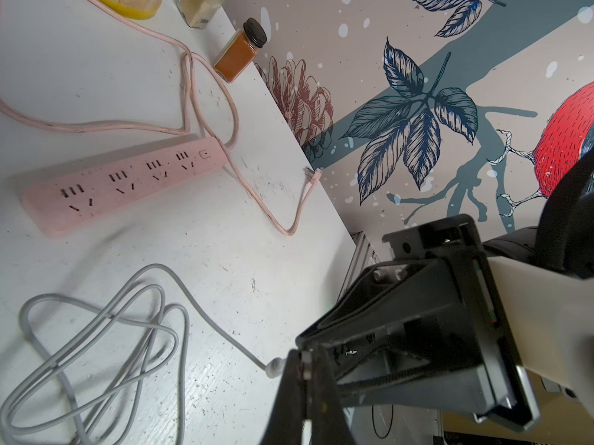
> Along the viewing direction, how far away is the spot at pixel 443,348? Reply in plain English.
The camera is separated from the spot at pixel 443,348 by 13.6 cm.
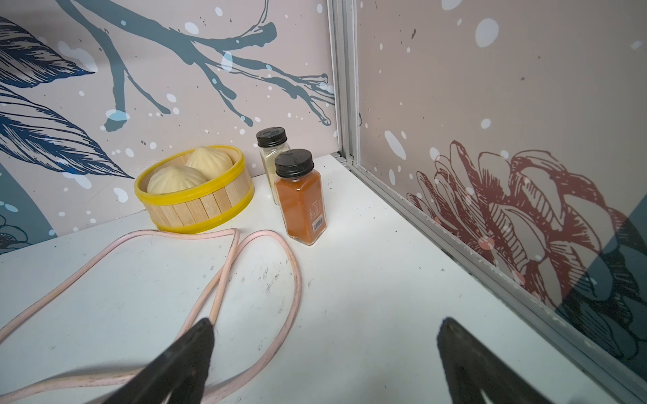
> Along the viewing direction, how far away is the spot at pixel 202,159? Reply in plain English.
The camera is separated from the spot at pixel 202,159 by 36.9 cm.
